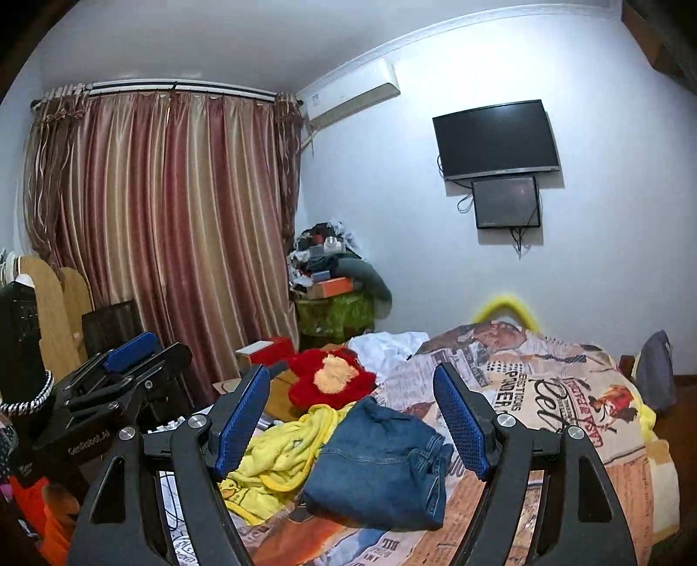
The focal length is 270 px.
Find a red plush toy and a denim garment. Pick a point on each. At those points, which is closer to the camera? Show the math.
Red plush toy: pixel (332, 378), depth ≈ 81.7 cm
Denim garment: pixel (381, 470), depth ≈ 39.9 cm
Depths: 39.9 < 81.7
Answer: denim garment
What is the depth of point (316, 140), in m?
2.18
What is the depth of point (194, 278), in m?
1.56
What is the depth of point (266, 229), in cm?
196.7
